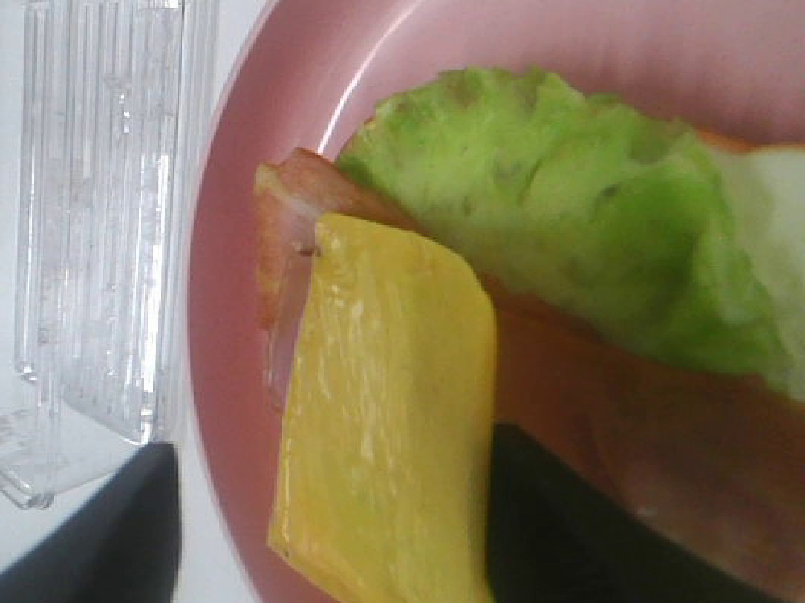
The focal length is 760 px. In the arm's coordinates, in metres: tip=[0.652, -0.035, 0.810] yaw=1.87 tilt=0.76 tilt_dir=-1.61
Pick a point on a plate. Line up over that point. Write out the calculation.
Plate: at (694, 34)
Going straight down, the gripper lands at: (342, 476)
Offset right in the image ~ 0.031 m
Offset up in the image ~ 0.075 m
Image right, in the arm's axes = (cos(yaw), sin(yaw)) = (cos(1.87), sin(1.87)) = (-0.295, 0.956)
Image up, in the arm's axes = (-sin(yaw), cos(yaw)) = (-0.956, -0.295)
Move = offset right * image right + offset up * image up = 0.031 * (-0.295, 0.956) + 0.075 * (-0.956, -0.295) = (-0.081, 0.008) m
New position = tip + move = (0.652, -0.035) + (-0.081, 0.008) = (0.571, -0.027) m
Length of the move = sqrt((-0.081)**2 + 0.008**2) = 0.081 m
Already lined up (within 0.02 m)? 0.081 >= 0.02, so no
